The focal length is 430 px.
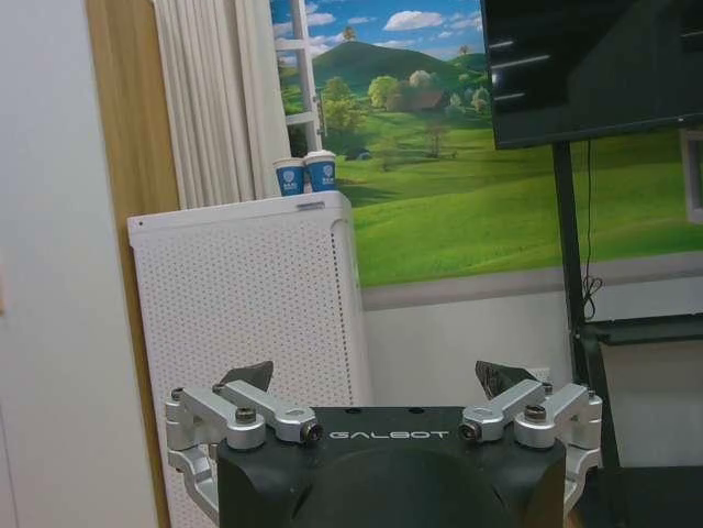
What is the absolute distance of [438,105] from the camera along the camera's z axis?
57.33 inches

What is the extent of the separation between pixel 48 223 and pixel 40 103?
0.301 m

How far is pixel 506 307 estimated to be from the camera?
1478 mm

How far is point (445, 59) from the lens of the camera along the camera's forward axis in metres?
1.443

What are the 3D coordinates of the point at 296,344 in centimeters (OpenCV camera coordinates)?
(-14.0, 17.9, 107.4)

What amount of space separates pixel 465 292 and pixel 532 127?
566mm

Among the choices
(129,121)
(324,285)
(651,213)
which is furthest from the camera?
(651,213)

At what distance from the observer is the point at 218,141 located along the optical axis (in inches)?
55.57

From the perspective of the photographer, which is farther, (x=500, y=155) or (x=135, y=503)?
(x=500, y=155)

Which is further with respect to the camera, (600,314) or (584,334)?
(600,314)

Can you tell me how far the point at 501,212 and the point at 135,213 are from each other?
113.1cm

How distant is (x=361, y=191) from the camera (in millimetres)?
1505

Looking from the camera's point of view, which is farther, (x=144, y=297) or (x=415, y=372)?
(x=415, y=372)

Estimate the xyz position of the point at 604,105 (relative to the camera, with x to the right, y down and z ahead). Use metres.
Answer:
(0.687, -0.456, 1.170)

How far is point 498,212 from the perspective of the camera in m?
1.459

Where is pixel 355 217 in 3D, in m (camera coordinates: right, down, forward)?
(0.010, -0.191, 1.508)

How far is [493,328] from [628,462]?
64.5 centimetres

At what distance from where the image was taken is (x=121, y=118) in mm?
1166

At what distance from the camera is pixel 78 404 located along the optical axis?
1.141 meters

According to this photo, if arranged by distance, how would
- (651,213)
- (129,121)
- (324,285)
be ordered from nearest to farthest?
(324,285)
(129,121)
(651,213)

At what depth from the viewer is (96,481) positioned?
1155 millimetres

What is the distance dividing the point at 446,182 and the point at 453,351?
58.4 cm

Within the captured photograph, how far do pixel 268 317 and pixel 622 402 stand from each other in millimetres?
1231
